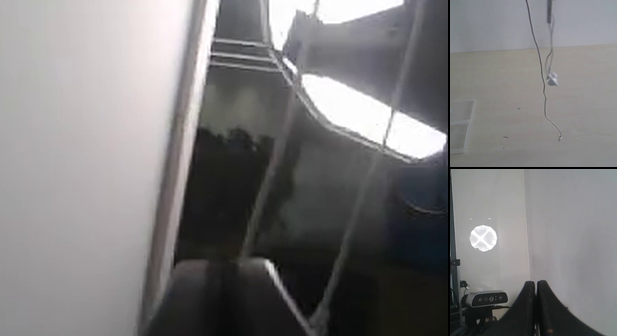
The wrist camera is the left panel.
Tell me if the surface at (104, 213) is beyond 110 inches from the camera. No
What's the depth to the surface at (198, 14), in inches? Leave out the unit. 60.3
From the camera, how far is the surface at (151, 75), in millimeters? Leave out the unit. 1421
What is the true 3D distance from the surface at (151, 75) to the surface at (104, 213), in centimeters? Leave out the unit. 25.1
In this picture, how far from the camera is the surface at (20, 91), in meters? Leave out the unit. 1.066
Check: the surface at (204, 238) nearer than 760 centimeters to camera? Yes
